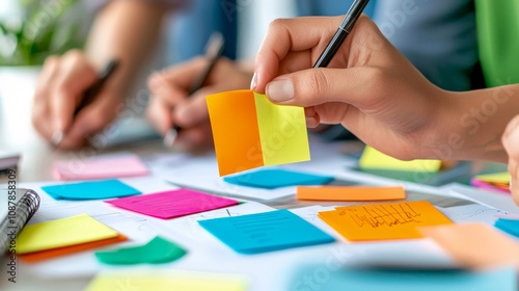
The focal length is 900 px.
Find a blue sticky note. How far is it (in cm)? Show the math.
Position in the image: (265, 232)
Edges: (198, 222), (334, 239)
Apparent span = √((334 − 198)² + (239 − 222)²) = 137 px
Physical span ≈ 9.2 cm
Distance from the camera = focal length × physical span ÷ apparent span = 900 × 9.2 ÷ 137 = 60.4 cm
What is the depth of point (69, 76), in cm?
101.0
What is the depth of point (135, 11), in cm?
128.2
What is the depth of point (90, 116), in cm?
100.4
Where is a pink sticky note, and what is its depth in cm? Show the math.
Position in the image: (172, 203)
Edges: (106, 202), (237, 202)
Apparent span = 237 − 106 = 131 px
Physical span ≈ 10.0 cm
Distance from the camera = focal length × physical span ÷ apparent span = 900 × 10.0 ÷ 131 = 68.7 cm
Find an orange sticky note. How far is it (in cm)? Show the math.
Position in the image: (383, 220)
Edges: (321, 218), (446, 217)
Apparent span = √((446 − 321)² + (218 − 217)²) = 125 px
Physical span ≈ 8.8 cm
Distance from the camera = focal length × physical span ÷ apparent span = 900 × 8.8 ÷ 125 = 63.4 cm
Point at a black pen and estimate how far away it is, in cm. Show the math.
Position in the image: (198, 83)
Edges: (167, 146), (221, 34)
Apparent span = √((221 − 167)² + (146 − 34)²) = 124 px
Physical span ≈ 14.0 cm
Distance from the camera = focal length × physical span ÷ apparent span = 900 × 14.0 ÷ 124 = 101.6 cm
